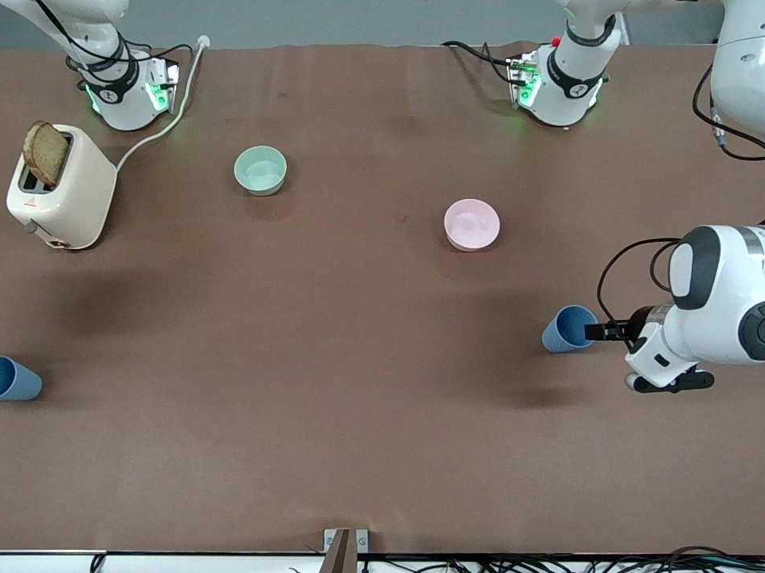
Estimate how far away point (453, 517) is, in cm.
97.6
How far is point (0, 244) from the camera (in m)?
1.20
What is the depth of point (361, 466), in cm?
101.4
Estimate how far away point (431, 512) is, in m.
0.98
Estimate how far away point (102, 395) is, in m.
1.07
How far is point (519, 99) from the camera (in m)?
1.30
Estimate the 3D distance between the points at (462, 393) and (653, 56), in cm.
102.8
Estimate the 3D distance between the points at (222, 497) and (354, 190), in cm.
71.6
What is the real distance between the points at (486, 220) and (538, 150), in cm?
24.4
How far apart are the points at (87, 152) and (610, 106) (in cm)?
122.2
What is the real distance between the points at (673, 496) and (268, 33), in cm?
238.8
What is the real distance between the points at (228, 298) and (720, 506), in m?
1.04
